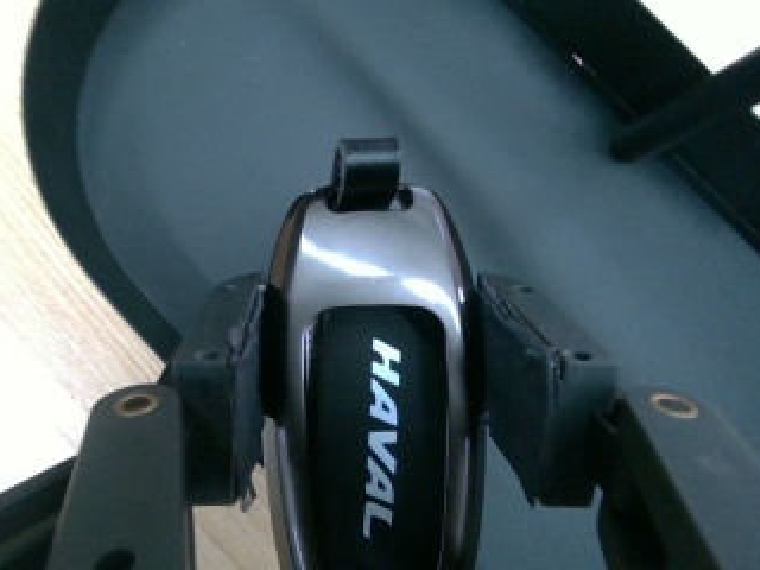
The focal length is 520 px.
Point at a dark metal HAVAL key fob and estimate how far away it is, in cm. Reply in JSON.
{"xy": [374, 433], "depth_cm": 8.1}
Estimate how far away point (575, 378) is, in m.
0.066
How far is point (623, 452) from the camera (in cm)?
6.3
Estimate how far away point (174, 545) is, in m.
0.046
